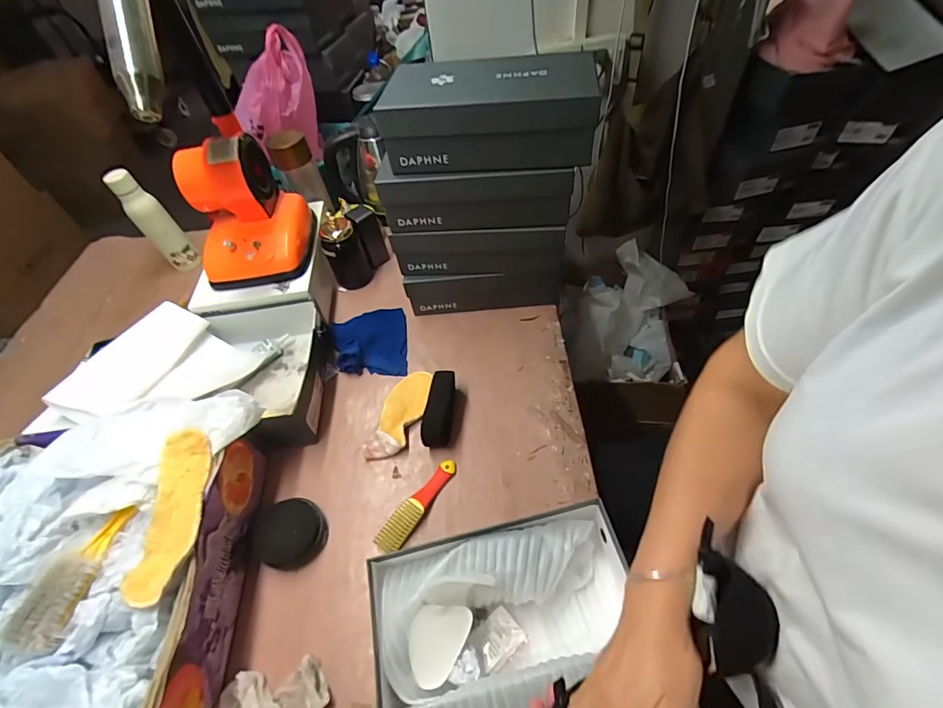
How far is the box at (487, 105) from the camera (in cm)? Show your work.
Opposite edges: (374, 120), (601, 105)
True size ~ 33.2 cm
Apparent size = sqrt((601 - 374)**2 + (120 - 105)**2) = 227 px
Focal length ~ 430 px
Distance = focal length * true size / apparent size = 430 * 33.2 / 227 = 62.9 cm
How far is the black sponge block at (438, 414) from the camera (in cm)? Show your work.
Opposite edges: (443, 370), (433, 449)
True size ~ 13.1 cm
Apparent size = sqrt((443 - 433)**2 + (449 - 370)**2) = 80 px
Distance = focal length * true size / apparent size = 430 * 13.1 / 80 = 70.4 cm
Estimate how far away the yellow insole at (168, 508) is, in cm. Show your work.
Opposite edges: (198, 429), (144, 608)
True size ~ 22.2 cm
Apparent size = sqrt((198 - 144)**2 + (608 - 429)**2) = 187 px
Distance = focal length * true size / apparent size = 430 * 22.2 / 187 = 51.0 cm
